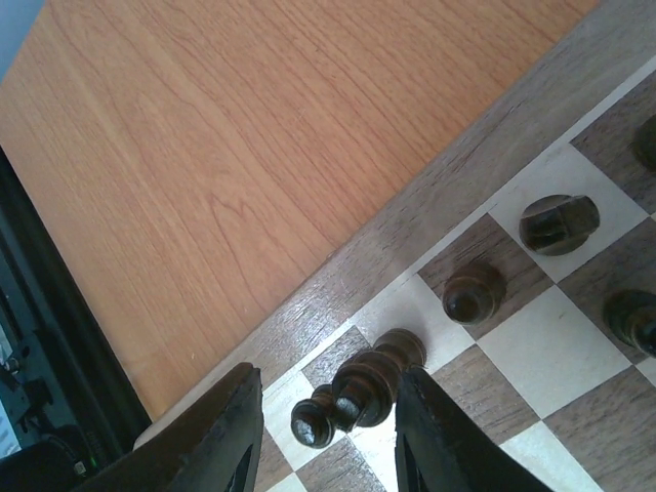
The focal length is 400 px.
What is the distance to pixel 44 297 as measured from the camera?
0.278 m

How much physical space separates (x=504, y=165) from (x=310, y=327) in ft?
0.299

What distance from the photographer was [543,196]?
0.402 ft

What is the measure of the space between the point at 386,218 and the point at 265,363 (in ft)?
0.258

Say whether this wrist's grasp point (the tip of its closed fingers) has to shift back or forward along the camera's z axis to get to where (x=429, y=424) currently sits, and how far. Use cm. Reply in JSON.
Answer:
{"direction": "back", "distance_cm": 3.0}

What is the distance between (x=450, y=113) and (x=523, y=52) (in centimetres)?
3.2

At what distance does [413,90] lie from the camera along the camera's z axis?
0.534 feet

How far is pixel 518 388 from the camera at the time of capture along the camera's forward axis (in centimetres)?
12.6

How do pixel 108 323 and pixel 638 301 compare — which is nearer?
pixel 638 301

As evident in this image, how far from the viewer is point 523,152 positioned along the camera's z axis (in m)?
0.125

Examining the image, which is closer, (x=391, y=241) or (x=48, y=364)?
(x=391, y=241)

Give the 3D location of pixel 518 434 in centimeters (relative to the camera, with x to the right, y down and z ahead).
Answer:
(6.0, 6.0, 12.6)

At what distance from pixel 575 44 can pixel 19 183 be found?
1.139 feet

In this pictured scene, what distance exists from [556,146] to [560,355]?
0.064 m

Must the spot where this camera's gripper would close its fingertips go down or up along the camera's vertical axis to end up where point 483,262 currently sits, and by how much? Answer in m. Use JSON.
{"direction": "up", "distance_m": 0.028}

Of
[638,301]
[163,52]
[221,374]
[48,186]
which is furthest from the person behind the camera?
[48,186]

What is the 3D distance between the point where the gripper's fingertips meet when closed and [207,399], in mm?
34

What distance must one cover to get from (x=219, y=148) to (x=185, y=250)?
5.8 cm

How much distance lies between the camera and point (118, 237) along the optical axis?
0.782ft

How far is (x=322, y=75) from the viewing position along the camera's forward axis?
0.180 meters

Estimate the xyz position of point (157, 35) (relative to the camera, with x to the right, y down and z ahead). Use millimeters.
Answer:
(-95, -117, 222)

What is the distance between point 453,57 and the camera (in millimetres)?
156

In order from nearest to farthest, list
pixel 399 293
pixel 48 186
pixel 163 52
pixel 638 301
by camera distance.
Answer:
pixel 638 301
pixel 399 293
pixel 163 52
pixel 48 186

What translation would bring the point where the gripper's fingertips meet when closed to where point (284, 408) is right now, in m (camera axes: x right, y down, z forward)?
(-0.019, 0.033, 0.068)

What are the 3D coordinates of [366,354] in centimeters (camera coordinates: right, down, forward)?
(1.1, 3.2, 11.7)

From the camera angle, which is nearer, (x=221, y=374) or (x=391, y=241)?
(x=391, y=241)

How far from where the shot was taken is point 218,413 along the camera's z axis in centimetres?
6.5
